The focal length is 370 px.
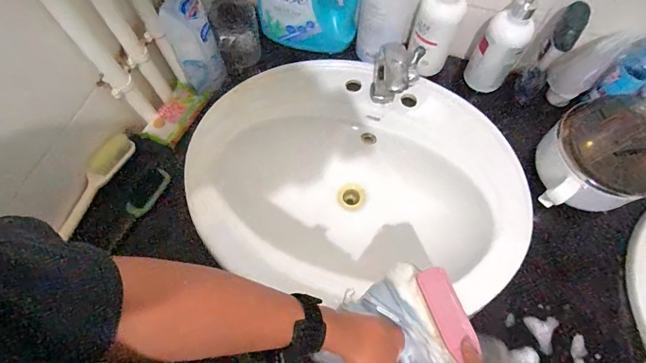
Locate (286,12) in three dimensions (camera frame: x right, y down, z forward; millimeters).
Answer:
(-62, -288, 635)

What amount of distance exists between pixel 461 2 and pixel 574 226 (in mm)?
374

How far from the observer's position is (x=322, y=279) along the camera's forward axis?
1.907 feet

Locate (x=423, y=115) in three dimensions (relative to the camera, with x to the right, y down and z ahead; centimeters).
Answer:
(17.2, -11.2, 63.5)

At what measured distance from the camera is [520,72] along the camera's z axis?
632 mm

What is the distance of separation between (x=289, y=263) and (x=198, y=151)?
0.241 meters

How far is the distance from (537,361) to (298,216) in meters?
0.437

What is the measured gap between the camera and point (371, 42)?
2.193ft

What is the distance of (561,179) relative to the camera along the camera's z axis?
0.521m

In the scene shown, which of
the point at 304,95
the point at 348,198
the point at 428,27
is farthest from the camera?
the point at 348,198

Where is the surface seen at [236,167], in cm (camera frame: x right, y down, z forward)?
(-15.4, -2.6, 66.1)

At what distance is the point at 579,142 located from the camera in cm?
60.5

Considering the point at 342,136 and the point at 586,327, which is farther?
the point at 342,136

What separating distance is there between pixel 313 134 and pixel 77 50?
36.8cm

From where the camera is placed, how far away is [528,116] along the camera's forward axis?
0.663m

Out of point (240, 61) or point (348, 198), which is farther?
point (348, 198)

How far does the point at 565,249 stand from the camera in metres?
0.557

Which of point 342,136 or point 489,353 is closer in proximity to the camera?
point 489,353

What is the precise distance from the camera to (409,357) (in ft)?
1.542

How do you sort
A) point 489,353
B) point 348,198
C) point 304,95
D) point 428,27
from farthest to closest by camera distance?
point 348,198, point 304,95, point 428,27, point 489,353

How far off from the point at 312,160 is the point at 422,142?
0.201 meters

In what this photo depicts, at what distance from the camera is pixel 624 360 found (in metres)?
0.501

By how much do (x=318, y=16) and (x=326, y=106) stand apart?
153 millimetres
